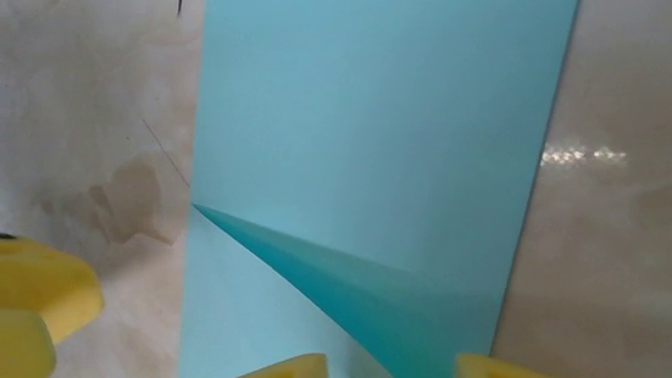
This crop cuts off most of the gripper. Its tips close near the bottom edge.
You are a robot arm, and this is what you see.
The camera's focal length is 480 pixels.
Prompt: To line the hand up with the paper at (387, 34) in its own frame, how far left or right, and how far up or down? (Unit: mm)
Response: left 1 millimetre, up 59 millimetres

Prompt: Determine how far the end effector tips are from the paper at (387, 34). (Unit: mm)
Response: 71 millimetres

